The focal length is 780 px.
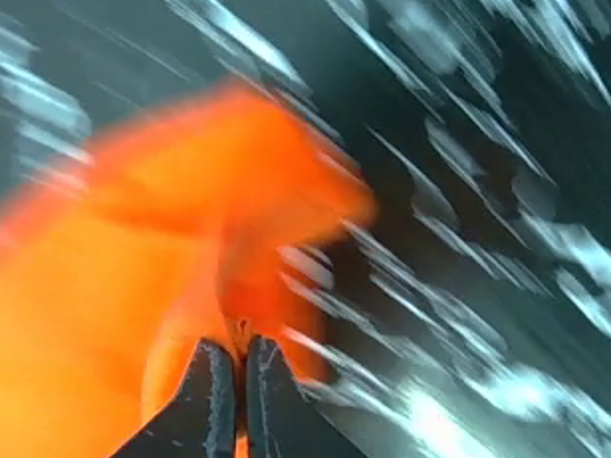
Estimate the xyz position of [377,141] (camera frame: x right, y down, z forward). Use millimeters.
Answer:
(31, -38, 343)

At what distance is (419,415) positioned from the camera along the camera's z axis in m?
0.351

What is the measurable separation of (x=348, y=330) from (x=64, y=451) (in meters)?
0.199

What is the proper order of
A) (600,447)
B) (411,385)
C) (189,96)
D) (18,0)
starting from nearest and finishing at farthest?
(600,447) < (411,385) < (189,96) < (18,0)

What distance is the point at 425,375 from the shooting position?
0.348m

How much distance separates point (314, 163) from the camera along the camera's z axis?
1.161ft

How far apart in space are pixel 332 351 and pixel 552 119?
0.141m

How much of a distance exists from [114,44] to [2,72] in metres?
0.079

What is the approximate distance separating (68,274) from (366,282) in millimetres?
172

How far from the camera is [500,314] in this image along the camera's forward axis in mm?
331

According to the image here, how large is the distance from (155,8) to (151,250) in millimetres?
120

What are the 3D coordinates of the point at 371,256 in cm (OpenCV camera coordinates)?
(2.9, 1.3, 35.1)

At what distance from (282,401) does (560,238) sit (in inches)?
9.26

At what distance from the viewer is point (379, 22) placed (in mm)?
336

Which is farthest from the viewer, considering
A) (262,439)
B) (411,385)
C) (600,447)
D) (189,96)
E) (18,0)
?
(18,0)

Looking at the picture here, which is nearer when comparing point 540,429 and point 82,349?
point 540,429

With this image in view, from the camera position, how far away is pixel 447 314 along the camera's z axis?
1.116ft

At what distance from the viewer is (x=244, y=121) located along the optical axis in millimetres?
367

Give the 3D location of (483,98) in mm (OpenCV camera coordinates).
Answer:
(72, -53, 323)

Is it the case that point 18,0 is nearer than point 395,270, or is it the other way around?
point 395,270

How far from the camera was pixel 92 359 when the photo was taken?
1.384 feet

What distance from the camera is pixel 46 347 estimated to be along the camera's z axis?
436 millimetres
